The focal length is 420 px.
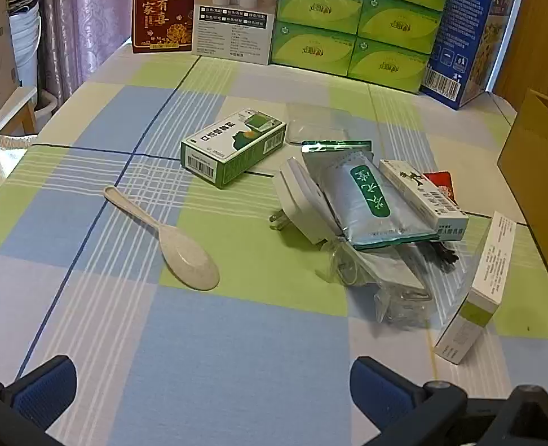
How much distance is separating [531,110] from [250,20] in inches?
17.34

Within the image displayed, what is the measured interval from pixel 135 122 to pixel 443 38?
523 mm

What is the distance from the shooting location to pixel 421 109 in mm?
652

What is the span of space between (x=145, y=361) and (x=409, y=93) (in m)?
0.628

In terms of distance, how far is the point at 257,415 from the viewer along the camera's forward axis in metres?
0.244

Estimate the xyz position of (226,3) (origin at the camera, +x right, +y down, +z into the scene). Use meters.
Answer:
(-0.064, -0.350, 0.606)

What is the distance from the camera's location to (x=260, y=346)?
284 millimetres

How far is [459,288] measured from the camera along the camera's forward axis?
350mm

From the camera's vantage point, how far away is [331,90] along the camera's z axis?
64.0 centimetres

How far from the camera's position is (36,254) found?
308mm

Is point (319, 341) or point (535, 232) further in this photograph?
point (535, 232)

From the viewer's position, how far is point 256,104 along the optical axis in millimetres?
561

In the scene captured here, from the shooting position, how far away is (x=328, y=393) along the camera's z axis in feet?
0.867

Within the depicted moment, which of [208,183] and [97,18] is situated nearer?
[208,183]

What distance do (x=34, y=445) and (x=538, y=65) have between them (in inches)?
40.54

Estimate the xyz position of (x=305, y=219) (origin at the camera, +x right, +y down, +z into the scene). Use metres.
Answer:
(0.026, -0.003, 0.343)

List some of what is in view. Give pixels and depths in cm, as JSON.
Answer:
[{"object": "silver pouch", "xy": [363, 198], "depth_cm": 35.9}, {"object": "narrow white box", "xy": [423, 198], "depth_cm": 38.3}, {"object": "checked tablecloth", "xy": [222, 350], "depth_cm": 27.6}, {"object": "pale spoon", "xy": [166, 240], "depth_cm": 32.5}, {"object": "white plug adapter", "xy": [299, 206], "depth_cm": 33.6}]

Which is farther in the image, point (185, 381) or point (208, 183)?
point (208, 183)
